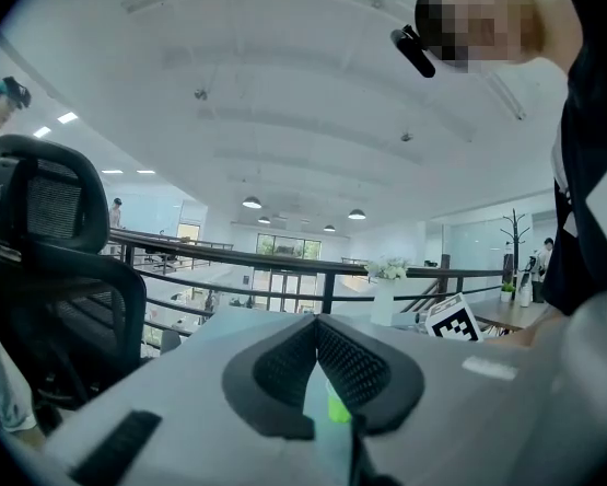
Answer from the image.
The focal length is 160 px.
Q1. What's the depth of the surface at (289, 213) in this frame (m)? Number only.
A1. 6.44

Q2. Guess how far the surface at (315, 175) is from the lens. (in m) Number only.
A2. 4.91

Q3. What's the range from the camera to the surface at (238, 210) (m)? Number only.
A3. 6.50

Q4. The surface at (246, 279) is less than 10 m from camera, true?
A4. yes

Q5. Please compute the straight-line distance between the surface at (315, 175) and the surface at (382, 96). (in m) Number only.
A5. 3.11

